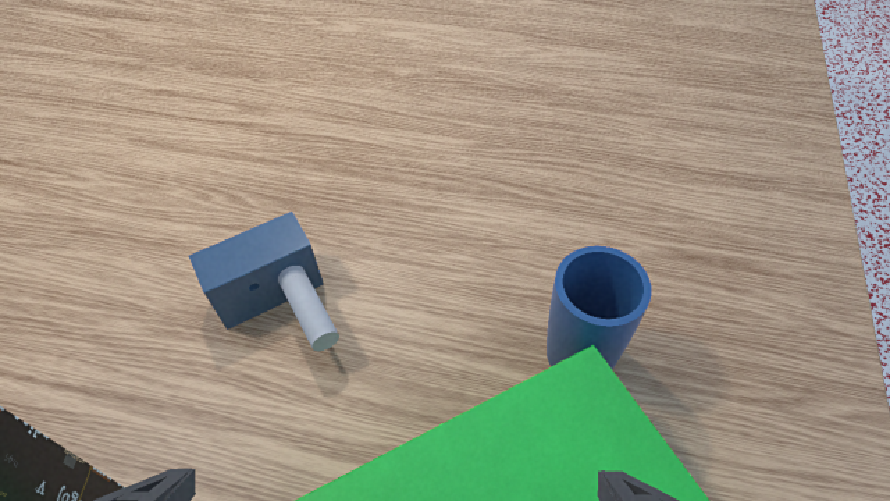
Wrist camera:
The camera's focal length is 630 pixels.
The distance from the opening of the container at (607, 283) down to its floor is 7.4 centimeters.
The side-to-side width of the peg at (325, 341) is 1.7 centimeters.
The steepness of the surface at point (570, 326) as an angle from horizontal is 89 degrees.
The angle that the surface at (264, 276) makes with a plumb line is 0 degrees.
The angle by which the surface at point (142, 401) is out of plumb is 90 degrees.
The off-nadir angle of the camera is 36 degrees.
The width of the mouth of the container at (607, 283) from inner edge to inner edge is 4.2 centimeters.
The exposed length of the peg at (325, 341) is 5.5 centimeters.
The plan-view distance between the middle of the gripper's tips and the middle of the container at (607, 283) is 16.5 centimeters.
